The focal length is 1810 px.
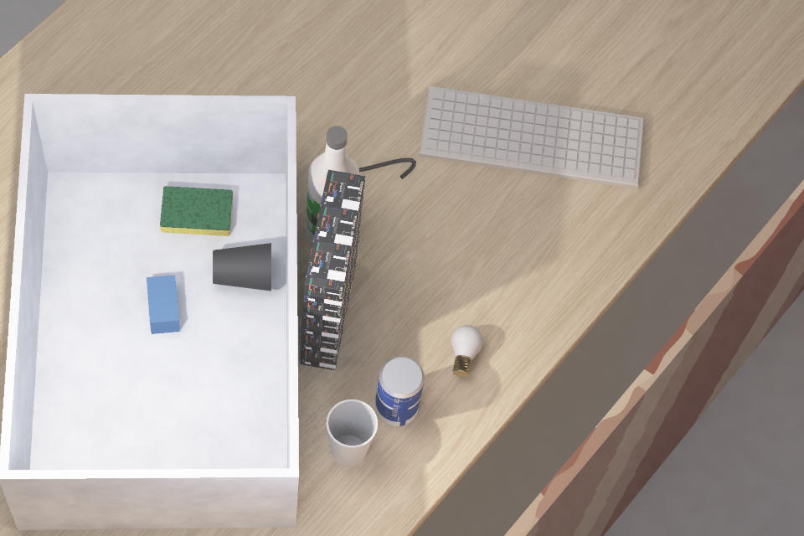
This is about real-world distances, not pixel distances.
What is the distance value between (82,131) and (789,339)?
1.625m

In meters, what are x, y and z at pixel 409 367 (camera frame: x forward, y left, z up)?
(2.633, -0.010, -0.144)

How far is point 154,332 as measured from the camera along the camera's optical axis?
9.034 feet

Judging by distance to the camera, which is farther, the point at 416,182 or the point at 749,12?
the point at 749,12

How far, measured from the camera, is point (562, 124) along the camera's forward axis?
9.699ft

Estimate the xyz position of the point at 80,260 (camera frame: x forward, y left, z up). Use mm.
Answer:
(2802, 497, 11)

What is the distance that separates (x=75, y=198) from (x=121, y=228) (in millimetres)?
91

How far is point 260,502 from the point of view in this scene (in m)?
2.537

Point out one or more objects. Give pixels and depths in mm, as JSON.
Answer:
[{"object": "bulb", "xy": [465, 348], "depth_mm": 2741}, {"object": "sponge", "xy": [196, 211], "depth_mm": 2826}]

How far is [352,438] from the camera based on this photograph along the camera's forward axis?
106.46 inches

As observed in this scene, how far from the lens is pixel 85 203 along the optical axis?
284.6 centimetres

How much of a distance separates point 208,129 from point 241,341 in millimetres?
327

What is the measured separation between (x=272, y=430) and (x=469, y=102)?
2.132ft

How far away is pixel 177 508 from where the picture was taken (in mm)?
2548

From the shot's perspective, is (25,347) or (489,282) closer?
(25,347)

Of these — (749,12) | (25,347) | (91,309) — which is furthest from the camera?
(749,12)

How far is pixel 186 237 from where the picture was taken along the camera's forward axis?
2833 millimetres

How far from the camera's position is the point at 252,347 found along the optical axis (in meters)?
2.758
